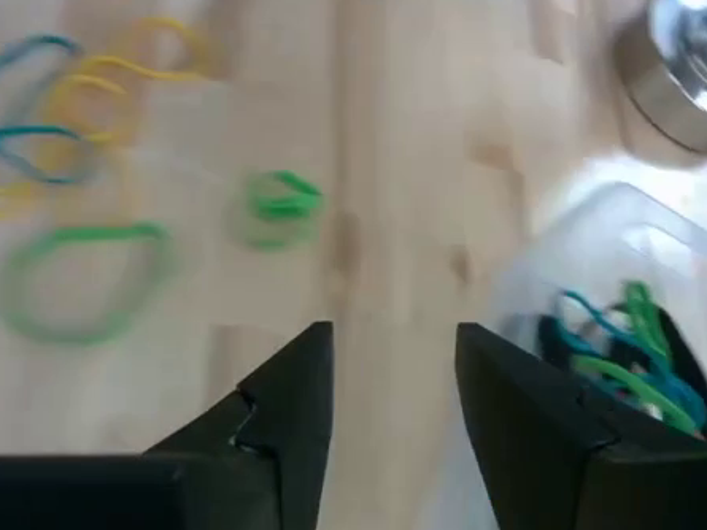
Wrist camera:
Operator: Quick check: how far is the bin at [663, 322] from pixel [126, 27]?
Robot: 12.6 inches
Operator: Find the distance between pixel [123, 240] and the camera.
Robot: 9.0 inches
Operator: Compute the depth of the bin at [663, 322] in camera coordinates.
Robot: 10.7 inches
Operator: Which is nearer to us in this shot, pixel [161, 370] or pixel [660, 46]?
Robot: Pixel [161, 370]
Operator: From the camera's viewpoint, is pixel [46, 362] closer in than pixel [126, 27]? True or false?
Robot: True
